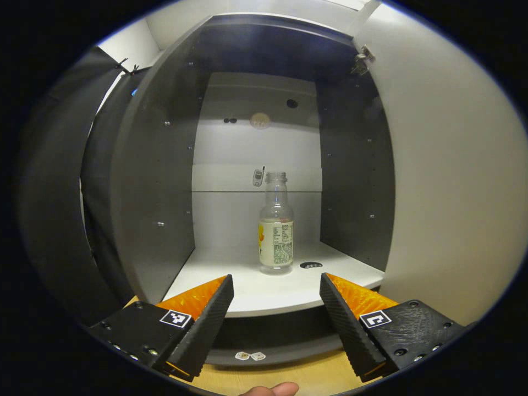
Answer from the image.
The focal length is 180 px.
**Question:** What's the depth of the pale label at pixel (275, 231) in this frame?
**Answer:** roughly 27.4 centimeters

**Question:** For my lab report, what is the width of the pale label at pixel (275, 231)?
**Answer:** roughly 5.7 centimeters

